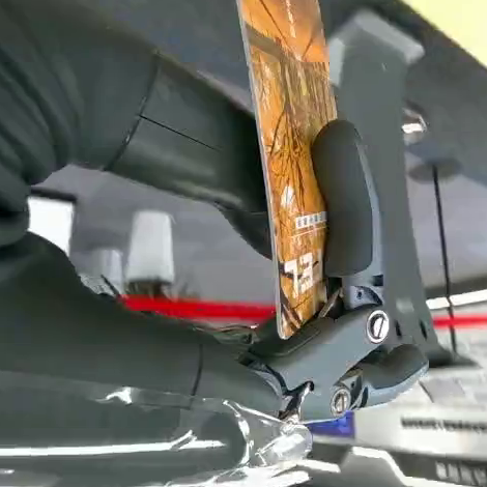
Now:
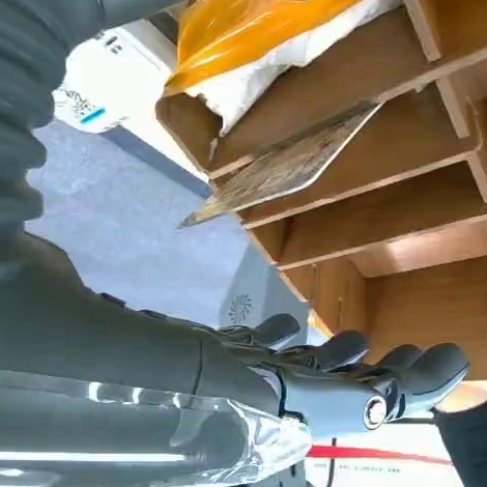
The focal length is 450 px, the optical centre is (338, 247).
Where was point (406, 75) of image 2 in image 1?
out of view
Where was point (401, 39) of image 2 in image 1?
out of view
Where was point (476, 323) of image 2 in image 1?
out of view
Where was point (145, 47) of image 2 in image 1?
out of view
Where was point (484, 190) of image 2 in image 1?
out of view
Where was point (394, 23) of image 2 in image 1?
out of view
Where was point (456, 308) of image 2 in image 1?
out of view
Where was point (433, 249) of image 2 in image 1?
out of view
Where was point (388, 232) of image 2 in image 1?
out of view
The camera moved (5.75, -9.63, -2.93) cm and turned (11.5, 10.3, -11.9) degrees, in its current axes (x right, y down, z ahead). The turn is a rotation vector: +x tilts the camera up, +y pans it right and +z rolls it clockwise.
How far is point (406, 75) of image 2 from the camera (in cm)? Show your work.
Same point in image 1: out of view, so can't triangulate
Estimated depth ≈ 12.8 cm
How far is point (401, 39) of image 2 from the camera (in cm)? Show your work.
Same point in image 1: out of view, so can't triangulate
Estimated depth ≈ 13.4 cm
